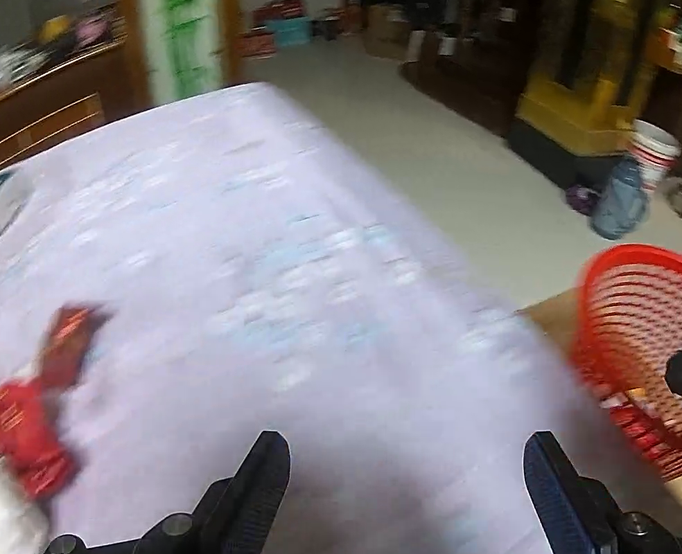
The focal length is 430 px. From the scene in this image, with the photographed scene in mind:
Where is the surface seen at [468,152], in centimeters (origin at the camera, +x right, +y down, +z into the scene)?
(64.4, -66.3, 209.5)

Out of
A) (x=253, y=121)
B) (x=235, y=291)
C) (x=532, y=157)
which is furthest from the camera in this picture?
(x=532, y=157)

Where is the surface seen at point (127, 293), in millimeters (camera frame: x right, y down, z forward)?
(-179, 9, 326)

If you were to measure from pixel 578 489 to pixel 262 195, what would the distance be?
38.8cm

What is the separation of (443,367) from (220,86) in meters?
1.198

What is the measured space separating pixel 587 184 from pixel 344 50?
274.1 centimetres

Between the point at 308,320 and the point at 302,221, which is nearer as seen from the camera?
the point at 308,320

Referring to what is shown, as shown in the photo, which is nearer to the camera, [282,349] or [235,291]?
[282,349]

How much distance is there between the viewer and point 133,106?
97.5cm

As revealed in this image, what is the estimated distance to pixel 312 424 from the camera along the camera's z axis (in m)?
0.238

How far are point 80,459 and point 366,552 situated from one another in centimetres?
19.0

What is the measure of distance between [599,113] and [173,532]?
83.07 inches

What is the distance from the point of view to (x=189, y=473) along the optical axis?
0.217 m

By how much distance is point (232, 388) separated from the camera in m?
0.258

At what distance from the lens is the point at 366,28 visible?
395.7cm

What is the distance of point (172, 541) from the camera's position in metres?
0.067

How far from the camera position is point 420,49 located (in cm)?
305.3

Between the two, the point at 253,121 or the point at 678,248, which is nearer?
the point at 253,121

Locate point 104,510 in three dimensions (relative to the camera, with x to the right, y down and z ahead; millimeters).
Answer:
(-148, 130, 198)

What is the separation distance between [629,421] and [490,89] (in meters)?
2.626

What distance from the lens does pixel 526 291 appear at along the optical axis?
4.508 ft

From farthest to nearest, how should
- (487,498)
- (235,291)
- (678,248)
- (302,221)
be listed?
(678,248)
(302,221)
(235,291)
(487,498)

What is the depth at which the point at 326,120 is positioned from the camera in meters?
2.387
